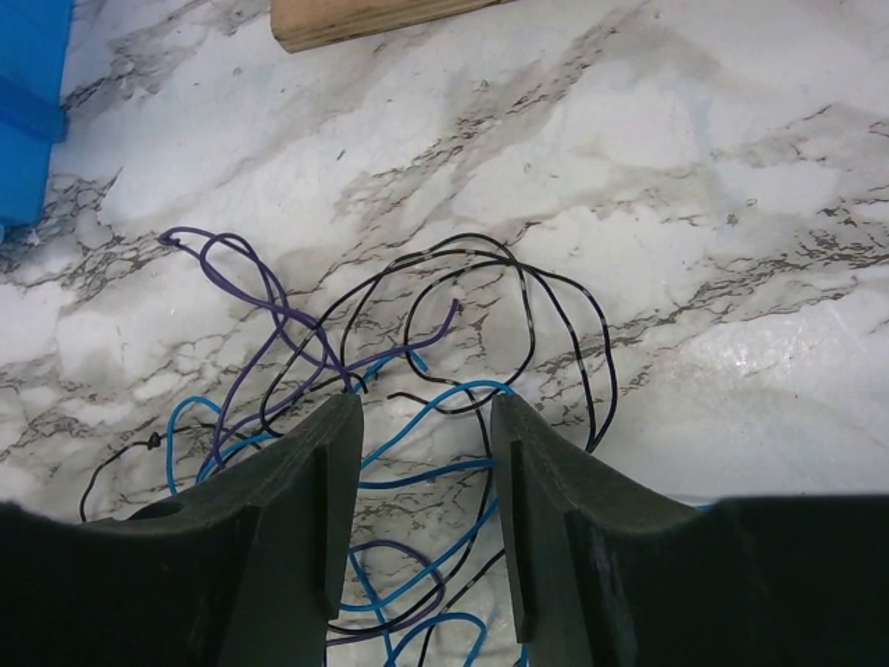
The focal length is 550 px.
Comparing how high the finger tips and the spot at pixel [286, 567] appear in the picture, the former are higher.
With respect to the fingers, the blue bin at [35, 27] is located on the left.
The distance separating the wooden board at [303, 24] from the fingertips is 17 centimetres.
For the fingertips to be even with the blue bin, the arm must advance 20 centimetres.
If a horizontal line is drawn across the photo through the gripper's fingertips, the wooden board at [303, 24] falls above it.
